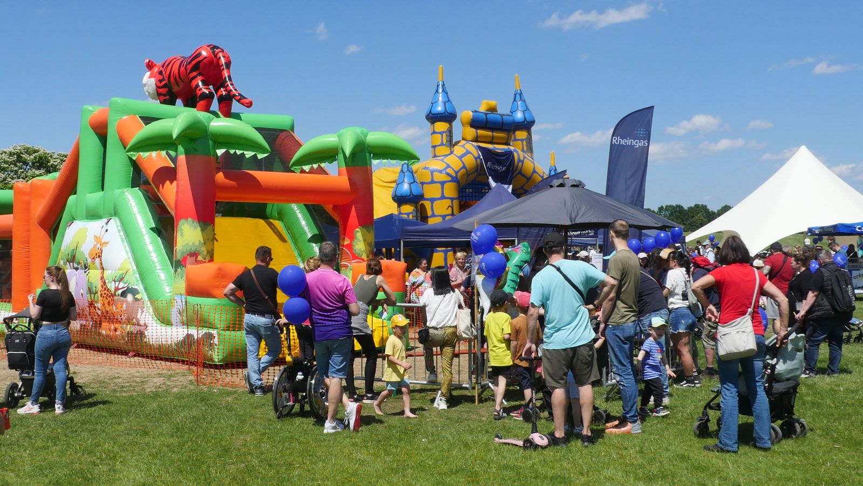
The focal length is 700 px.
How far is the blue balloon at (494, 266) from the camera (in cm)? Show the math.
Edges: (493, 250), (493, 279)
Real size ≈ 25.9 cm
Apparent size = 279 − 250 = 29 px
Distance from the camera = focal length × real size / apparent size = 700 × 25.9 / 29 = 625.2 cm
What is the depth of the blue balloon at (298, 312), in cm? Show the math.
Edges: (282, 310), (310, 310)
Real size ≈ 21.1 cm
Apparent size = 310 − 282 = 28 px
Distance from the camera = focal length × real size / apparent size = 700 × 21.1 / 28 = 527.5 cm
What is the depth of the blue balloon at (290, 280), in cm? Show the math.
Edges: (291, 264), (291, 297)
Real size ≈ 24.4 cm
Apparent size = 297 − 264 = 33 px
Distance from the camera = focal length × real size / apparent size = 700 × 24.4 / 33 = 517.6 cm
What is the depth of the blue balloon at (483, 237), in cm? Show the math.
Edges: (483, 224), (483, 254)
Real size ≈ 31.8 cm
Apparent size = 254 − 224 = 30 px
Distance from the camera = focal length × real size / apparent size = 700 × 31.8 / 30 = 742.0 cm
